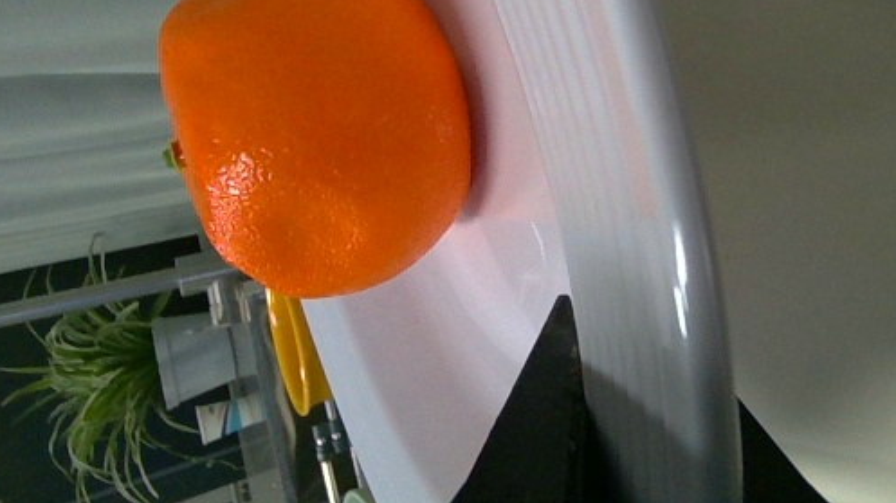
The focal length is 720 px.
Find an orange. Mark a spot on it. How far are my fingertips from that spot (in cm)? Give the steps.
Where the fingertips would meet: at (583, 314), depth: about 10.0 cm
Orange: at (312, 82), depth: about 13.0 cm
Forward = object depth - fingertip depth = 13.0 - 10.0 = 3.0 cm
Right of the fingertips: about -4.7 cm
Down from the fingertips: about -3.5 cm
Straight-line distance = sqrt(forward^2 + right^2 + down^2) = sqrt(3.0^2 + (-4.7)^2 + (-3.5)^2) = 6.6 cm
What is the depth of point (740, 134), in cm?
14.7
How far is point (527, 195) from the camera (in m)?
0.146
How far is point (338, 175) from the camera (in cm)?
13.1
